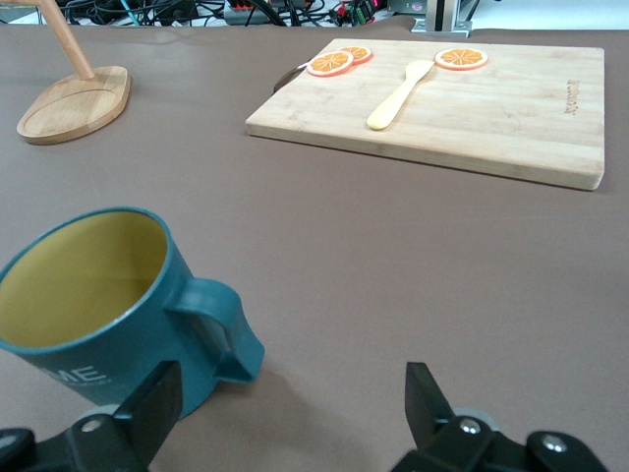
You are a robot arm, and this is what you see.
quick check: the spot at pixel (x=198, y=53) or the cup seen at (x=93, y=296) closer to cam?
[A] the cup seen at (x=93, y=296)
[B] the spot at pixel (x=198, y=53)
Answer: A
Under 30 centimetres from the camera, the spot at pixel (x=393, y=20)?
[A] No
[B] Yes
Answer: A
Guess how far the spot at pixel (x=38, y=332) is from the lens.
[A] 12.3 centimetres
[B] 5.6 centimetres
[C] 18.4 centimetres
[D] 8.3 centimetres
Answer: C
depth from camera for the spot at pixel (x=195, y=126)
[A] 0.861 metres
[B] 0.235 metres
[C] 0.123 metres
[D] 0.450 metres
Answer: D
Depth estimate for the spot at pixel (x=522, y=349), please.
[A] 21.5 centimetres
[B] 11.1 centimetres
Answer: A
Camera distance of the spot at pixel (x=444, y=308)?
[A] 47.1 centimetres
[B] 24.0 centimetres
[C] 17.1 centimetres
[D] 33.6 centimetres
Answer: B
